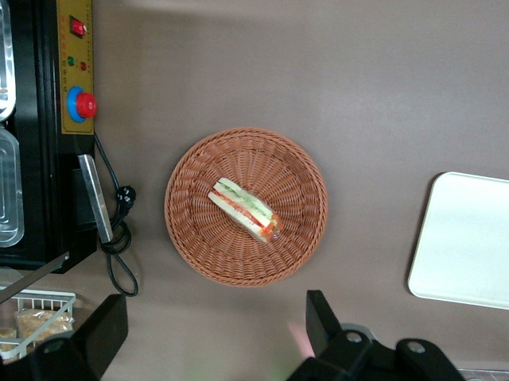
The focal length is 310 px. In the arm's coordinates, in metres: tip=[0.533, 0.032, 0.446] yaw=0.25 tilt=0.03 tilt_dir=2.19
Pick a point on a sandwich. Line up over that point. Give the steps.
Sandwich: pixel (245, 209)
Going straight down, the gripper lands at: (250, 195)
Gap right in the picture ≈ -0.010 m
Gap up in the picture ≈ -0.026 m
Picture right, in the arm's axes = (cos(yaw), sin(yaw)) = (cos(0.25), sin(0.25)) = (0.969, 0.247)
Picture up, in the arm's axes = (-sin(yaw), cos(yaw)) = (-0.247, 0.969)
Move = gap right * picture right + gap up * picture up = -0.010 * (0.969, 0.247) + (-0.026) * (-0.247, 0.969) = (-0.003, -0.028) m
Goal = tip + move = (0.533, 0.032) + (-0.003, -0.028) = (0.530, 0.004) m
Distance to move = sqrt((-0.003)^2 + (-0.028)^2) = 0.028 m
Already lined up (within 0.02 m)? 0.028 >= 0.02, so no
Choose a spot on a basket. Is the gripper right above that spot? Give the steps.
Basket: pixel (239, 266)
Going straight down, the gripper lands at: (250, 195)
Gap right in the picture ≈ -0.024 m
Gap up in the picture ≈ -0.147 m
Picture right, in the arm's axes = (cos(yaw), sin(yaw)) = (cos(0.25), sin(0.25)) = (0.969, 0.247)
Picture up, in the arm's axes = (-sin(yaw), cos(yaw)) = (-0.247, 0.969)
Move = gap right * picture right + gap up * picture up = -0.024 * (0.969, 0.247) + (-0.147) * (-0.247, 0.969) = (0.013, -0.148) m
Goal = tip + move = (0.533, 0.032) + (0.013, -0.148) = (0.546, -0.116) m
Distance to move = sqrt(0.013^2 + (-0.148)^2) = 0.149 m
Lined up (within 0.02 m)? 0.149 >= 0.02, so no
